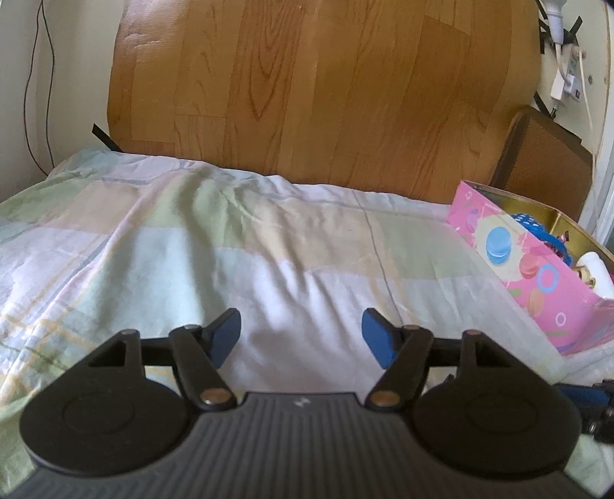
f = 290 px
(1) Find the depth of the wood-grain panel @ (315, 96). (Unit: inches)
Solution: 15.0 inches.
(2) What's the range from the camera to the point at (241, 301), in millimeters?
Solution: 193 millimeters.
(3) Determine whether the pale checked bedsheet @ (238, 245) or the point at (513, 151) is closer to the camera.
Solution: The pale checked bedsheet @ (238, 245).
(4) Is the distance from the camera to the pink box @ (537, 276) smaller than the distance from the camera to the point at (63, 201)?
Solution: Yes.
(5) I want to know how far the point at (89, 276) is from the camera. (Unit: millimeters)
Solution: 169 millimeters.
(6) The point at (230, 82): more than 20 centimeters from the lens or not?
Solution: Yes.
